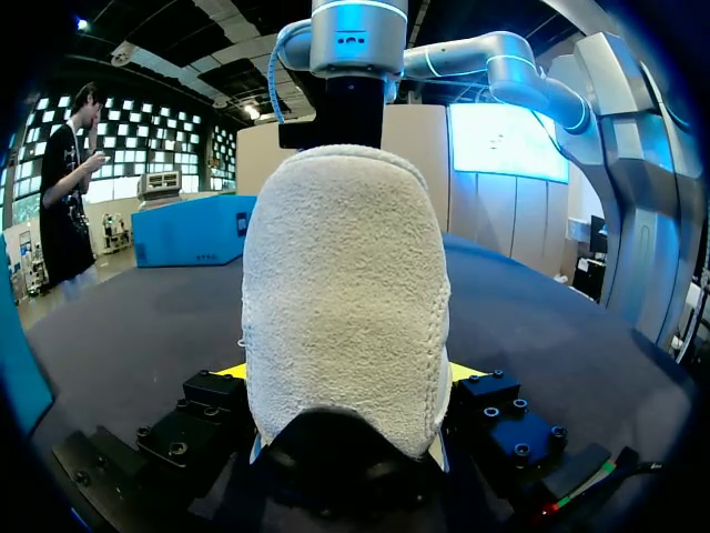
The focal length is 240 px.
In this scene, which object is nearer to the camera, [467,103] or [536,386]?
[536,386]

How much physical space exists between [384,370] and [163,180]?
3422 mm

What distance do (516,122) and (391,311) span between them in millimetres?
2128

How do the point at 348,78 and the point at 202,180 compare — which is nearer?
the point at 348,78

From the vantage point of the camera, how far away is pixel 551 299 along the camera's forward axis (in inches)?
9.77

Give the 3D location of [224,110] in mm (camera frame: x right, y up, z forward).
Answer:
(-3950, 4962, 5135)

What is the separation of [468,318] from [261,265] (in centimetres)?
22.3

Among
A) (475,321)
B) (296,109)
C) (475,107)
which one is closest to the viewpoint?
(475,321)

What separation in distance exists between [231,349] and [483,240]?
2.48 m

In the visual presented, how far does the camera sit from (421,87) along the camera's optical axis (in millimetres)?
4098

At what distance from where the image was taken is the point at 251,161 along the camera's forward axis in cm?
230.3

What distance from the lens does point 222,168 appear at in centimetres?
589.6

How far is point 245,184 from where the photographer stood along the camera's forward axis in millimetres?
2395

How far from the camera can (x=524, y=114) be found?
1.16 meters

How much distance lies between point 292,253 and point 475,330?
0.661 ft

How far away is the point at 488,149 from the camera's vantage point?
1515 millimetres

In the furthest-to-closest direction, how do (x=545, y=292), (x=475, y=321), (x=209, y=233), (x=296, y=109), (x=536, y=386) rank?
(x=296, y=109), (x=209, y=233), (x=545, y=292), (x=475, y=321), (x=536, y=386)

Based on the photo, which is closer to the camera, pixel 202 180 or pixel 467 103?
pixel 467 103

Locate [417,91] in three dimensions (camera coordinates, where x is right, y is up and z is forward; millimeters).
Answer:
(1532, 4280, 4207)

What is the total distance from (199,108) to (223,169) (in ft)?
7.58

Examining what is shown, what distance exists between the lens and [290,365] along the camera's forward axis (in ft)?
0.18

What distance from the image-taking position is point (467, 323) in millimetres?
211

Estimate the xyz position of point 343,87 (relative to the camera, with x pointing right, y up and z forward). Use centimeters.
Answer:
(-0.9, 17.1, 16.8)
